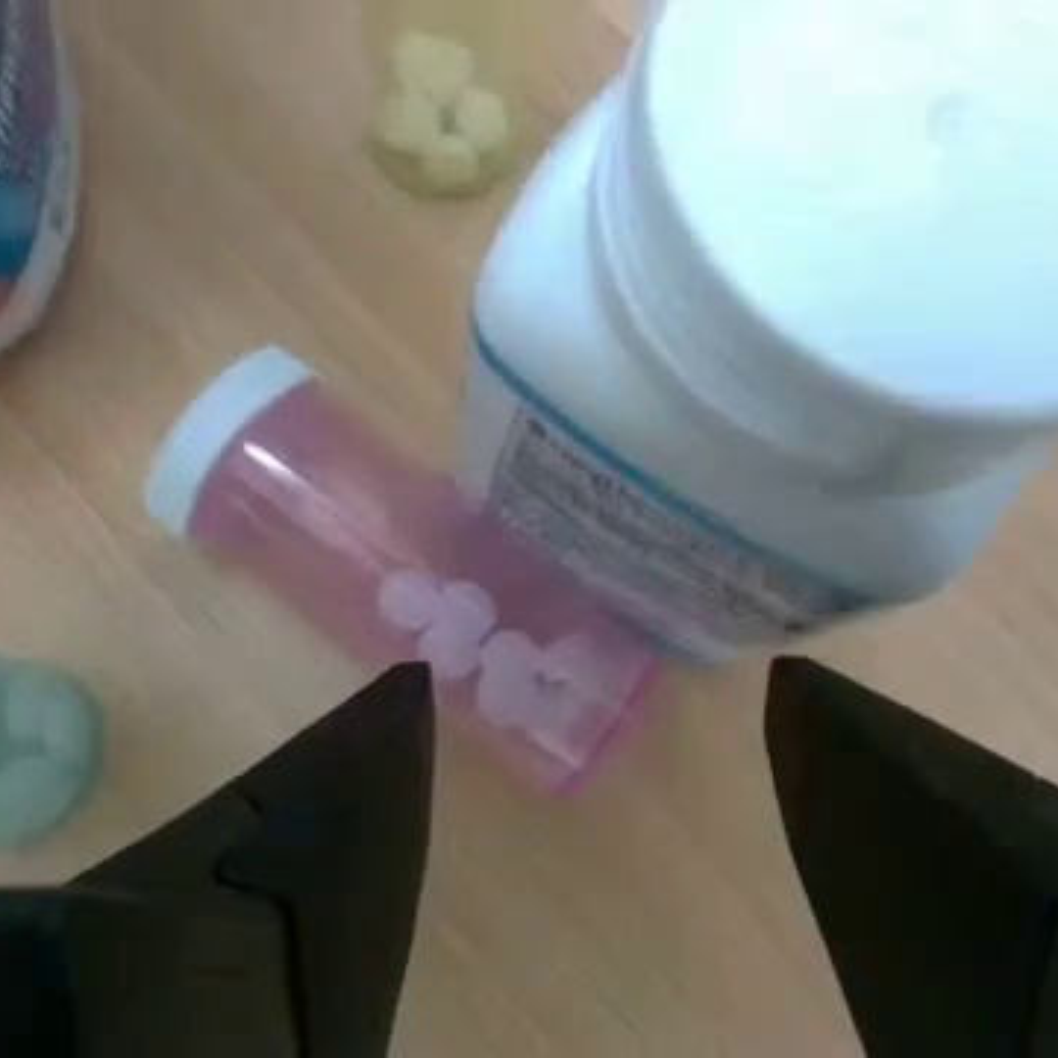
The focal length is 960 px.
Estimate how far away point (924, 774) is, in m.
0.075
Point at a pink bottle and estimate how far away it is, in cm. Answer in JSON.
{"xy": [283, 486], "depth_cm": 11.3}
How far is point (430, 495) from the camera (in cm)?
11.9
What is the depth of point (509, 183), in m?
0.147
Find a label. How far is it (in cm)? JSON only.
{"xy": [721, 598], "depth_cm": 9.0}
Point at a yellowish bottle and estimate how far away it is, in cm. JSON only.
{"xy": [421, 69], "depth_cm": 13.8}
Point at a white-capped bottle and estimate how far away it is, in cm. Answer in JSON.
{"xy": [865, 245], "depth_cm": 5.3}
